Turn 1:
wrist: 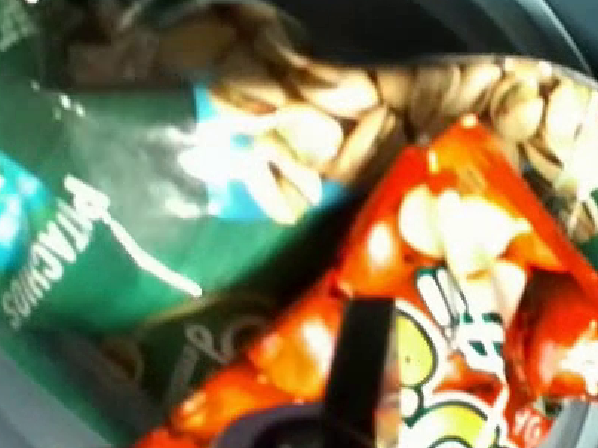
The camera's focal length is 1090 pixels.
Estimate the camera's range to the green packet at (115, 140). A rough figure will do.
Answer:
The green packet at (115, 140) lies at roughly 0.23 metres from the camera.
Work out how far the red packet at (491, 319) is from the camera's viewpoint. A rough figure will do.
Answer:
The estimated depth of the red packet at (491, 319) from the camera is 0.24 metres.
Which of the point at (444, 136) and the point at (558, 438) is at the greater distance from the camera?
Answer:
For the point at (444, 136) versus the point at (558, 438), the deeper object is the point at (558, 438).
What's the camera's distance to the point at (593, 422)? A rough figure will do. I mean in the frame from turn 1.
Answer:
Looking through the camera, the point at (593, 422) is about 0.28 metres away.
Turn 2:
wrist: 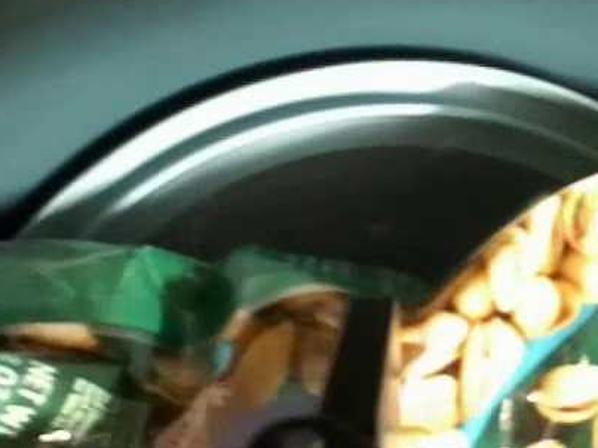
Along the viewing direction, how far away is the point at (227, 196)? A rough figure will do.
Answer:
The estimated depth of the point at (227, 196) from the camera is 0.24 metres.
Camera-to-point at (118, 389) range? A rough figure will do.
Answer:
The depth at the point at (118, 389) is 0.21 metres.
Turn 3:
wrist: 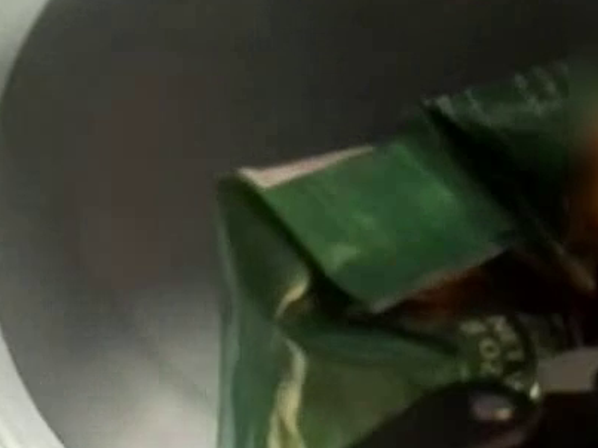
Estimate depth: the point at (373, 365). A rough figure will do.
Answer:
The range from the camera to the point at (373, 365) is 0.15 metres.
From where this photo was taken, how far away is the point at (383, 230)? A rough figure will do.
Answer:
The z-distance from the camera to the point at (383, 230) is 0.16 metres.
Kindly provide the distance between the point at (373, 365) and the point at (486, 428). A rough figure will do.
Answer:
From the point at (373, 365) to the point at (486, 428) it is 0.04 metres.
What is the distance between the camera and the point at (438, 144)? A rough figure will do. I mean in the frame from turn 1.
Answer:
Seen from the camera, the point at (438, 144) lies at a depth of 0.24 metres.
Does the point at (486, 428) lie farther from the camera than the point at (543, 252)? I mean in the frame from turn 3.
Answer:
No
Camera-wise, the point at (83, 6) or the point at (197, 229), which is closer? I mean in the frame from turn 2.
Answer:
When the point at (83, 6) and the point at (197, 229) are compared by distance to the camera, the closer is the point at (83, 6).
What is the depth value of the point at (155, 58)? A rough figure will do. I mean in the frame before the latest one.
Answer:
Judging by eye, the point at (155, 58) is 0.22 metres from the camera.
